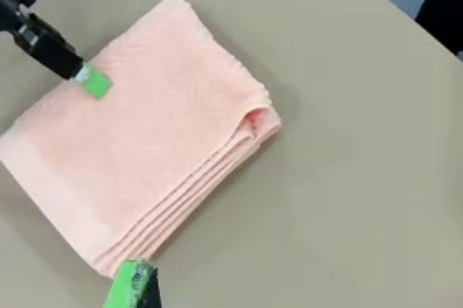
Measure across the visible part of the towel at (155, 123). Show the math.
Physical size ~ 26.1 cm
Endpoints: (50, 220), (231, 54)
Apparent size = sqrt((231 - 50)**2 + (220 - 54)**2) = 246 px
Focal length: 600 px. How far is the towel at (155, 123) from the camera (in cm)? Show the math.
Depth = focal length * physical size / apparent size = 600 * 26.1 / 246 = 63.7 cm
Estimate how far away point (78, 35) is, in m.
0.675
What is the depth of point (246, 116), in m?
0.622
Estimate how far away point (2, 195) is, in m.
0.622
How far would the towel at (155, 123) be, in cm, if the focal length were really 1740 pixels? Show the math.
Depth = focal length * physical size / apparent size = 1740 * 26.1 / 246 = 184.6 cm
